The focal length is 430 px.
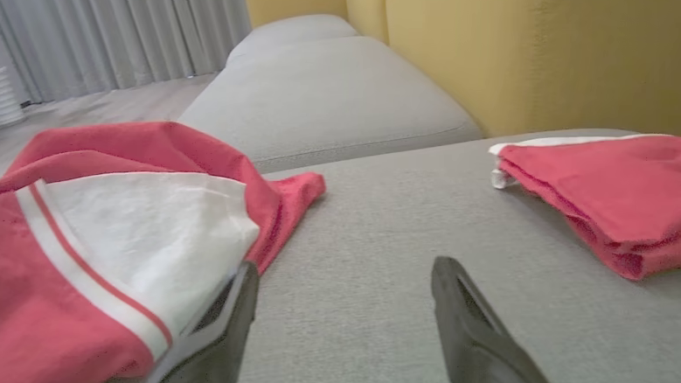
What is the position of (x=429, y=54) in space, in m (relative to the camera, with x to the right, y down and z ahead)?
(0.204, -0.311, 1.026)

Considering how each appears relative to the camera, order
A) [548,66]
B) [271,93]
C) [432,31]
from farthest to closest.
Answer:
[432,31] > [271,93] > [548,66]

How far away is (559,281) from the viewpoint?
24.8 cm

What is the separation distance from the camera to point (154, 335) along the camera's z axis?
7.98 inches

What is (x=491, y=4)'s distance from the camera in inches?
26.14

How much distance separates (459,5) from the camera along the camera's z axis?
79.2 cm

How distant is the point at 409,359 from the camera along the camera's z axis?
0.687 feet

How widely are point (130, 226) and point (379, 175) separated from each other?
23.6 cm

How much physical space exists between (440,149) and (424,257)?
0.22 meters

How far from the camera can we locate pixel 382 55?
1132 mm

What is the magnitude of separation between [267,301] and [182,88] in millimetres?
3238

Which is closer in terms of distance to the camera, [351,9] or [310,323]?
[310,323]

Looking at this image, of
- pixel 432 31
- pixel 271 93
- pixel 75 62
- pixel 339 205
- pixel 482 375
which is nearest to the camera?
pixel 482 375

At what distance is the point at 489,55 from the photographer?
0.69m

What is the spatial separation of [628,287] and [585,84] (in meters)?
0.43

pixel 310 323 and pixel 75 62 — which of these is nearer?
pixel 310 323

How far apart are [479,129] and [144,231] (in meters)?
0.57

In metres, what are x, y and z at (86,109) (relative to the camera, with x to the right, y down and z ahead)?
(-1.749, -0.560, 3.022)

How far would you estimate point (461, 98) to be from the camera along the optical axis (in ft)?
2.70

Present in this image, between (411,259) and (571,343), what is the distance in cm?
10.5

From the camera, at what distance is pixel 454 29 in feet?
2.72

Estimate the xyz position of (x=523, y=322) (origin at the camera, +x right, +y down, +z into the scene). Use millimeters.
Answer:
(97, 70, 223)
